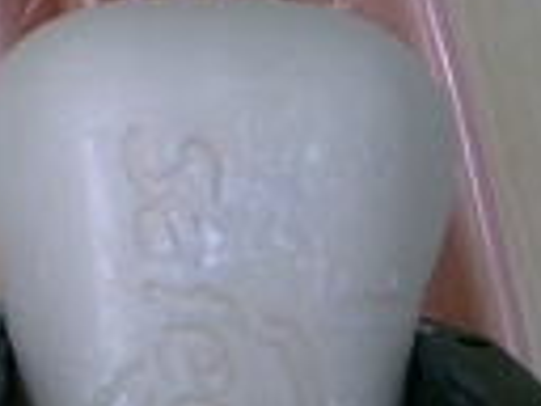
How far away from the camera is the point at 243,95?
0.08 metres

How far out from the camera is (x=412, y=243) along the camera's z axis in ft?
0.27

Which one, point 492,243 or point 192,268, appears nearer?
point 192,268

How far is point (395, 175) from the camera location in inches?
3.21

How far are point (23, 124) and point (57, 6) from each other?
9.1 centimetres

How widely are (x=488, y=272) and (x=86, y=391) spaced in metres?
0.11

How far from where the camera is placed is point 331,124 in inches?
3.13

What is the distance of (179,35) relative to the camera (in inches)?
3.20

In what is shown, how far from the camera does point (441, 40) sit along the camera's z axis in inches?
6.83

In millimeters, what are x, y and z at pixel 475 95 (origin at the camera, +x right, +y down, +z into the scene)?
(42, -22, 210)

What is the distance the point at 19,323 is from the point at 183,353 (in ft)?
0.05

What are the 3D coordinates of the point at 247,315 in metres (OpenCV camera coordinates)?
(-0.002, 0.009, 0.074)

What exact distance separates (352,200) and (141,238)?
0.058ft

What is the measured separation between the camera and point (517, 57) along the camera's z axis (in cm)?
21.4

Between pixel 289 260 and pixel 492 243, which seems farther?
pixel 492 243

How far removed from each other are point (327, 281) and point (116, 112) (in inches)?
0.88

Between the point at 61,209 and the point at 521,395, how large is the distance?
4.1 centimetres

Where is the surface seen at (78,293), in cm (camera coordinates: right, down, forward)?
(-1.6, 0.7, 7.4)

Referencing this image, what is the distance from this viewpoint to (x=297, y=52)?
3.22 inches

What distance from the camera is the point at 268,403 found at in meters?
0.07
